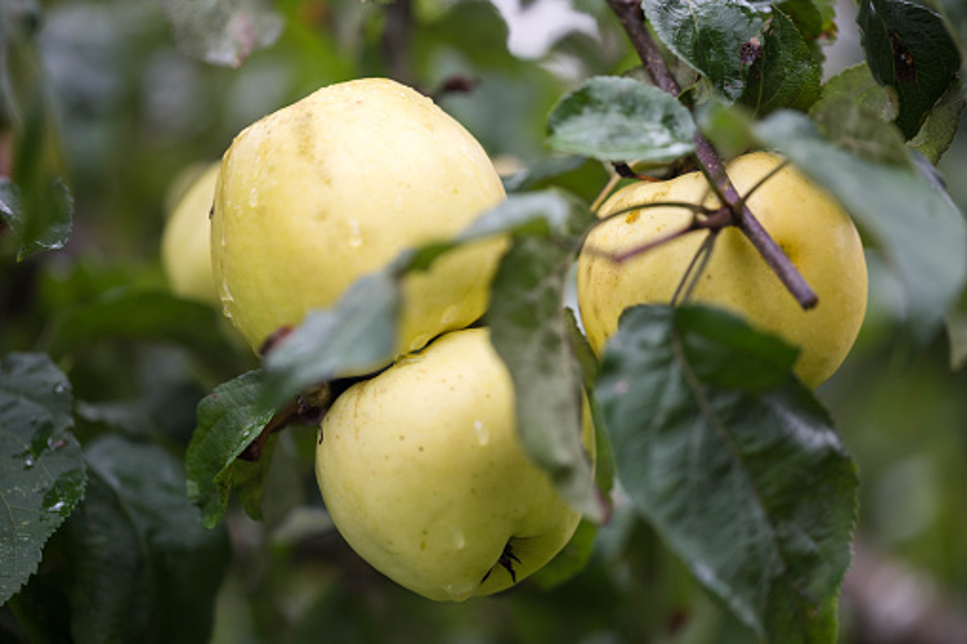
### Can you estimate how far the thin twig near column 694, row 268 is from the dark green leaf near column 380, row 303? Report lengths in inches.
3.7 inches

### Quick one: the dark green leaf near column 380, row 303 nearer the lens than the thin twig near column 694, row 268?
yes

### Need to know the nearer one: the spot at pixel column 521, row 265 or the spot at pixel column 785, row 97.
the spot at pixel column 521, row 265

### What's the 3D distance the spot at pixel column 521, row 265 to the yellow apple near column 352, row 211? Report lengths in inches.
2.1 inches

### For this image, determine the depth of the yellow apple near column 352, row 211. Report lengths in inches.
14.8 inches

### Where along the depth axis is the spot at pixel column 673, row 424, counting from the camera? Report lengths in inches.
13.7 inches

### What is the distance between the spot at pixel column 785, row 97 and the spot at pixel column 673, row 424, measured point to point? Report lengths in inches.
4.6 inches

### i need the depth for the spot at pixel column 644, row 335
Report lengths in inches.
14.2 inches

